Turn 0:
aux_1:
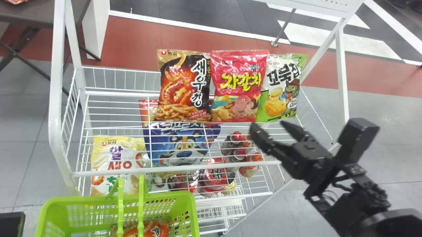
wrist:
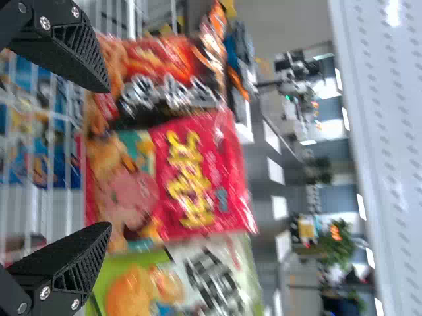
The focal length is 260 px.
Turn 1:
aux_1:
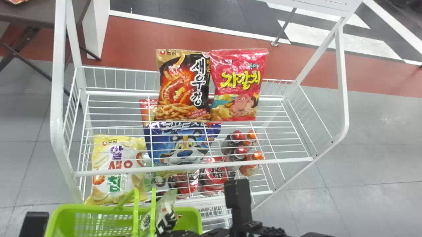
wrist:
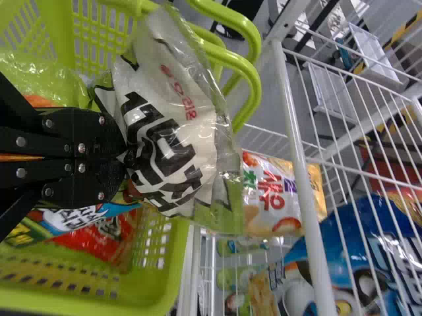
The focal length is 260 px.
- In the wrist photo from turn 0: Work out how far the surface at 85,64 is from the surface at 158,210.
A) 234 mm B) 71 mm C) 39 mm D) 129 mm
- A) 234 mm
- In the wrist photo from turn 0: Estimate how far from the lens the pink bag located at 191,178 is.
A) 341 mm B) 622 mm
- A) 341 mm
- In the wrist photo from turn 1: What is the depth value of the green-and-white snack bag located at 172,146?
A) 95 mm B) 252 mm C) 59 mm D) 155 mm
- D) 155 mm
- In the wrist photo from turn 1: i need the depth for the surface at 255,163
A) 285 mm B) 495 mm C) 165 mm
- B) 495 mm
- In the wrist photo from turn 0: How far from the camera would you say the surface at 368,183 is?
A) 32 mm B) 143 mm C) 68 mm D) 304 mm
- D) 304 mm
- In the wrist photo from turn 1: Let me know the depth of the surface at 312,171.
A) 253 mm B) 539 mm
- B) 539 mm
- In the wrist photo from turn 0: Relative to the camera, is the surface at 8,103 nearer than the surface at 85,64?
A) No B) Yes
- A) No
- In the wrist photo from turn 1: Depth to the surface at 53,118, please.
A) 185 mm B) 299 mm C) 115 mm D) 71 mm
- C) 115 mm
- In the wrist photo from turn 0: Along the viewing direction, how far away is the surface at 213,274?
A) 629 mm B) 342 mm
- B) 342 mm
